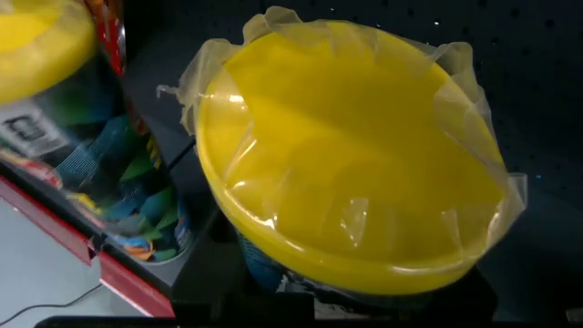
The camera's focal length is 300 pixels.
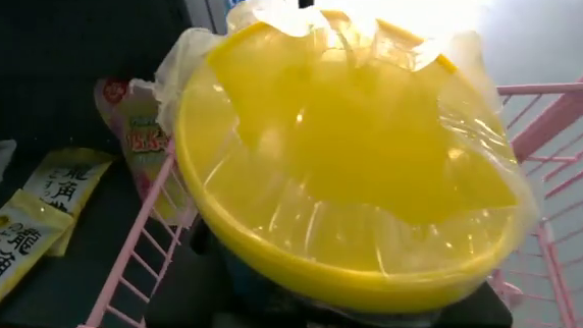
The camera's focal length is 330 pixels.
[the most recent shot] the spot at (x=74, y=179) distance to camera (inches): 21
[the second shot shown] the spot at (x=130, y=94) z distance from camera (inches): 16
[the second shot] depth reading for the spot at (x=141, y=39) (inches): 15
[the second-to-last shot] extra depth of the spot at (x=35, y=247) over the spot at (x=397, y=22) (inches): 34
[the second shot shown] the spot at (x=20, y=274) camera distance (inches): 17
